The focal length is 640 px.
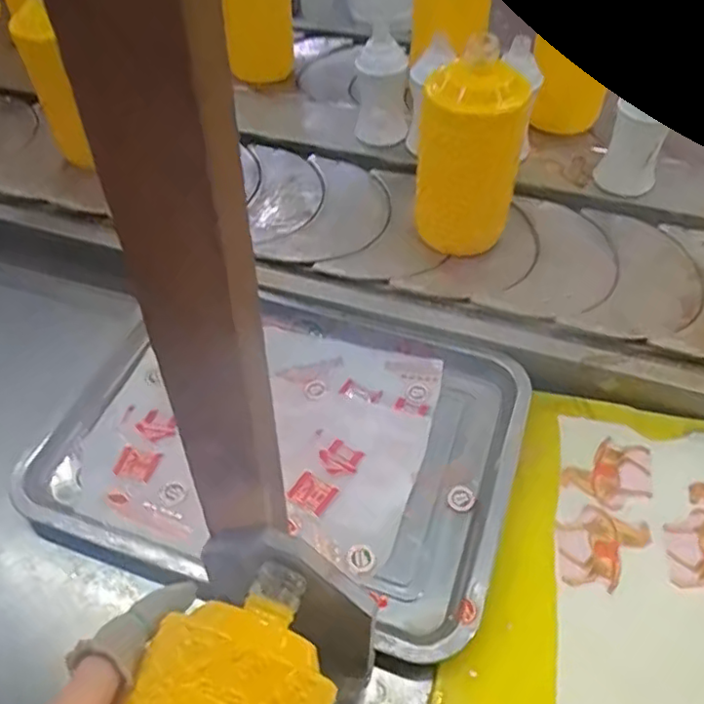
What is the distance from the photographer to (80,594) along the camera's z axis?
1.399 feet

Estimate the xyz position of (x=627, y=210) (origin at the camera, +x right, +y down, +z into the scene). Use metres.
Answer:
(0.291, -0.150, 0.674)

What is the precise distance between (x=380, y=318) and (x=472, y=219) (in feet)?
0.437

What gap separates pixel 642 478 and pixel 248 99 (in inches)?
24.08

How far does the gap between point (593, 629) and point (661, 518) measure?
0.341 feet

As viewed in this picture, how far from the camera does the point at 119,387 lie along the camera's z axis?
52.5 cm

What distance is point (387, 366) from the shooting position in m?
0.546

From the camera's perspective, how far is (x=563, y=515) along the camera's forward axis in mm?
461

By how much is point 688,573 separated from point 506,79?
0.393 meters

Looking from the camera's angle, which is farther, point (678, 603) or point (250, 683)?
point (678, 603)

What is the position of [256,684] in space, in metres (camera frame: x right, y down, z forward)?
(-0.038, 0.134, 0.255)

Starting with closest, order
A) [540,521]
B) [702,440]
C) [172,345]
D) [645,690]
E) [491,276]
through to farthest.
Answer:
[172,345]
[645,690]
[540,521]
[702,440]
[491,276]

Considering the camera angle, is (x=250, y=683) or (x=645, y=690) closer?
(x=250, y=683)

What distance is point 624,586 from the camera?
1.392 feet

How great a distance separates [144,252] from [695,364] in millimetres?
469

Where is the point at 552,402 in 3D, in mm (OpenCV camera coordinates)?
(162, 41, 514)

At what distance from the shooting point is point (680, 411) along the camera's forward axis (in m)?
0.514

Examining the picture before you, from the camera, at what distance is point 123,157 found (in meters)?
0.194

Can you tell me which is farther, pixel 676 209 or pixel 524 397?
pixel 676 209

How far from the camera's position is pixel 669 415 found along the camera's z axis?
51.8 cm

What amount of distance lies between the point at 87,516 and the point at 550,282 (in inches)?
17.53

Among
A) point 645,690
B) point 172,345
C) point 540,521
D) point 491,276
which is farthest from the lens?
point 491,276

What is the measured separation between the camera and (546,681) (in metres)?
0.381
